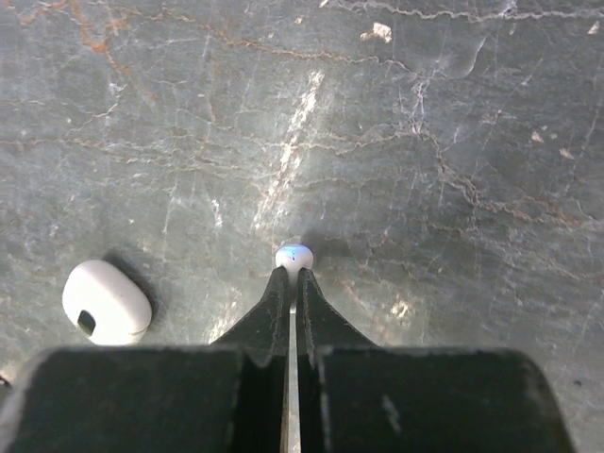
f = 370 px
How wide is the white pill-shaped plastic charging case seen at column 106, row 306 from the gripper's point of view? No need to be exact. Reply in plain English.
The width of the white pill-shaped plastic charging case seen at column 106, row 306 is 52 mm.
